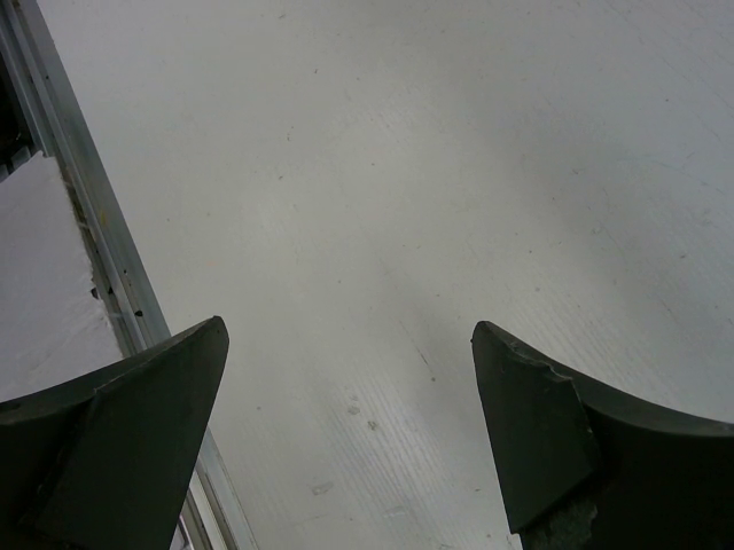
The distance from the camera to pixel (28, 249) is 0.401 meters.
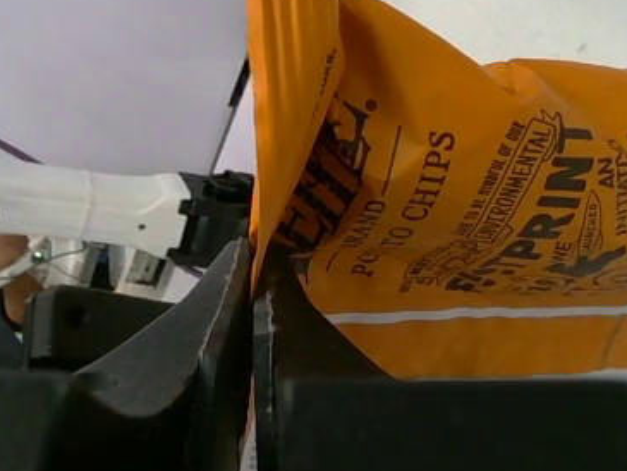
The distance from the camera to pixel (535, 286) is 0.187 meters.
